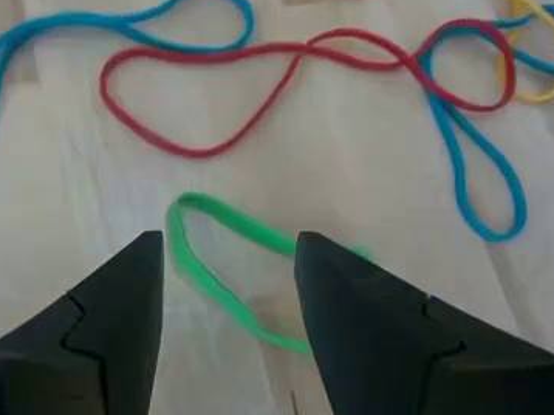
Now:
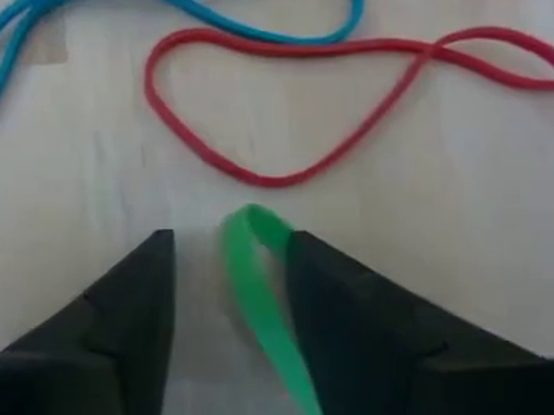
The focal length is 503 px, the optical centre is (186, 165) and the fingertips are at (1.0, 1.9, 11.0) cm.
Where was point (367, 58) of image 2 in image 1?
[261, 58]
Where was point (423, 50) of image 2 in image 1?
[300, 48]
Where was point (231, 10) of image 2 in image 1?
[158, 31]
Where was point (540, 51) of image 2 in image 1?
[380, 43]
